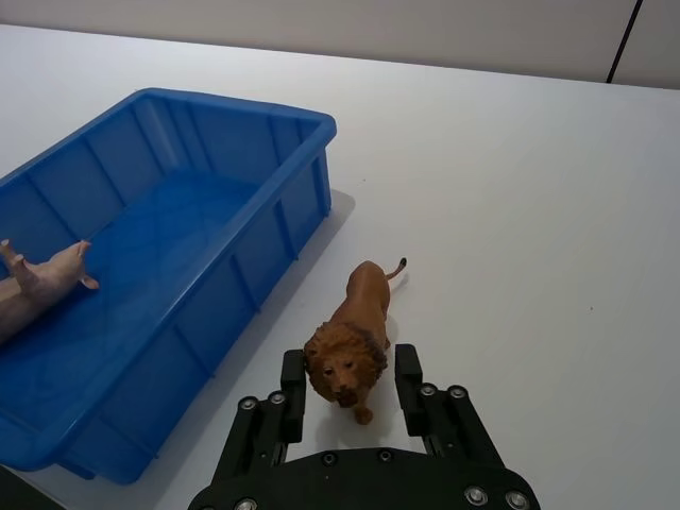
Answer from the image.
**Is the distance from the camera to the spot at x=497, y=430 smaller than the distance from the camera to the spot at x=124, y=361? Answer yes or no.**
no

**Is a pink pig in the frame? Answer yes or no.**
yes

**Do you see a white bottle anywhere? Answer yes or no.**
no

**what depth is the white tabletop seen at x=510, y=213 at
Round it.**
30 centimetres

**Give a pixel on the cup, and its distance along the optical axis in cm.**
No cup in view, so I can't say.

**Point to a blue box.**
x=303, y=203

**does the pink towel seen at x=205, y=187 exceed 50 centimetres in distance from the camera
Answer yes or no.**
I don't see the pink towel anywhere in the frame.

